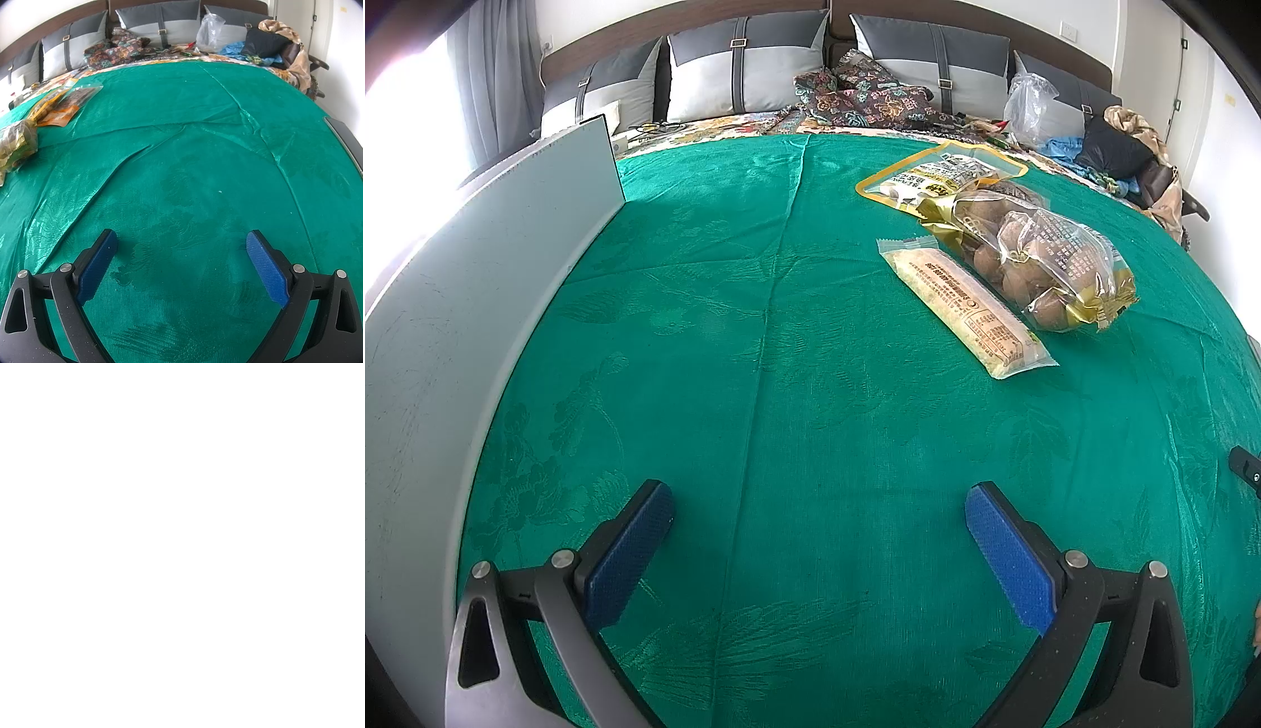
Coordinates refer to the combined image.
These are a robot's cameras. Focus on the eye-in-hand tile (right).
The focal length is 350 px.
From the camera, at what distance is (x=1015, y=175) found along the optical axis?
232 millimetres

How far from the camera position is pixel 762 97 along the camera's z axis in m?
0.789

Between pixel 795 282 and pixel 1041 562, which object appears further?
pixel 795 282

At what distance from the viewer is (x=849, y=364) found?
5.81 inches

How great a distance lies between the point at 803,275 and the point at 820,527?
0.438 ft

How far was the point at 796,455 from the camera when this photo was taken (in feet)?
0.403

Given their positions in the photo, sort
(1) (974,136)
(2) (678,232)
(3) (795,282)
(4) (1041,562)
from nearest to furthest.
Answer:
(4) (1041,562) → (3) (795,282) → (2) (678,232) → (1) (974,136)

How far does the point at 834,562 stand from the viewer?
100mm

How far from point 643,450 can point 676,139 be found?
911 mm

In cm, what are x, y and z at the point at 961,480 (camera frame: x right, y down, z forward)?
(5.3, 3.5, 11.6)

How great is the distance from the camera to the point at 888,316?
0.166 m

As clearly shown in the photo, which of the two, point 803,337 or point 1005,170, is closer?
point 803,337

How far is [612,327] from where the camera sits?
16.3 centimetres

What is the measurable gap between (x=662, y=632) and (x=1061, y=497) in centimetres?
15.6

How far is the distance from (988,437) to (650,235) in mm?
258

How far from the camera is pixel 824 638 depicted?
0.085 meters

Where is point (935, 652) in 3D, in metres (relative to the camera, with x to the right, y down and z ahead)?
(0.037, 0.085, 0.080)

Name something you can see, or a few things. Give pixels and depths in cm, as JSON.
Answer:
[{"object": "green cloth", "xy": [802, 347], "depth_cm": 15.3}, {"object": "long pale yellow bar pack", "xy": [967, 305], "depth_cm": 15.2}, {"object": "flat yellow-edged pouch", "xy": [943, 174], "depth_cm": 23.3}]
